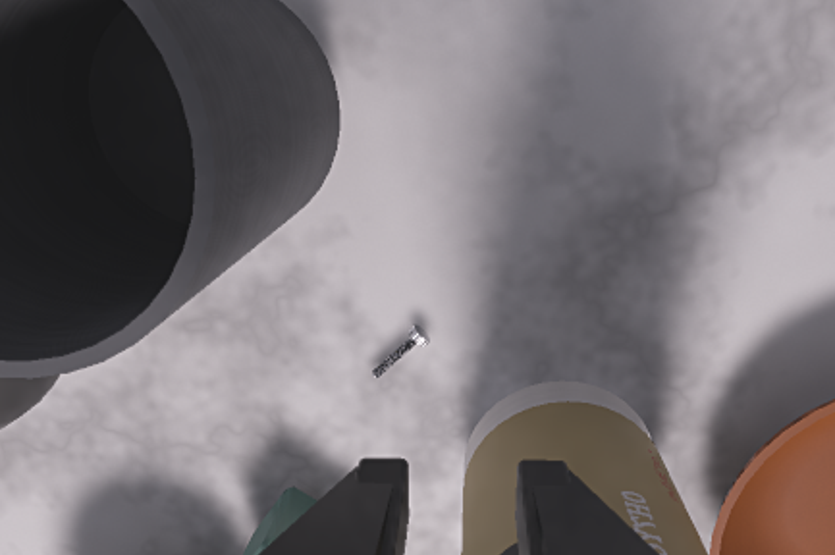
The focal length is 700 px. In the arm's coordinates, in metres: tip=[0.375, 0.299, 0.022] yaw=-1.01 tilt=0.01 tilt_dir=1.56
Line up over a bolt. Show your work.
Bolt: pixel (405, 347)
Going straight down, the gripper lands at: (467, 315)
Gap right in the image ≈ -0.019 m
Gap up in the image ≈ -0.009 m
Image right, in the arm's axes = (cos(yaw), sin(yaw)) = (cos(-1.01), sin(-1.01)) = (0.532, -0.847)
Image up, in the arm's axes = (-sin(yaw), cos(yaw)) = (0.847, 0.532)
Move = gap right × image right + gap up × image up = -0.019 × (0.532, -0.847) + (-0.009) × (0.847, 0.532) = (-0.018, 0.011) m
New position = tip + move = (0.375, 0.299) + (-0.018, 0.011) = (0.357, 0.310) m
Distance to move = √((-0.018)² + 0.011²) = 0.021 m
Lined up to begin with (within 0.02 m)? 0.021 ≥ 0.02, so no
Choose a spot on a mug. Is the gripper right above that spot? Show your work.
Mug: pixel (54, 126)
Going straight down, the gripper lands at: (467, 315)
Gap right in the image ≈ -0.107 m
Gap up in the image ≈ 0.058 m
Image right, in the arm's axes = (cos(yaw), sin(yaw)) = (cos(-1.01), sin(-1.01)) = (0.532, -0.847)
Image up, in the arm's axes = (-sin(yaw), cos(yaw)) = (0.847, 0.532)
Move = gap right × image right + gap up × image up = -0.107 × (0.532, -0.847) + 0.058 × (0.847, 0.532) = (-0.008, 0.121) m
New position = tip + move = (0.375, 0.299) + (-0.008, 0.121) = (0.367, 0.420) m
Distance to move = √((-0.008)² + 0.121²) = 0.121 m
Lined up (within 0.02 m)? 0.121 ≥ 0.02, so no
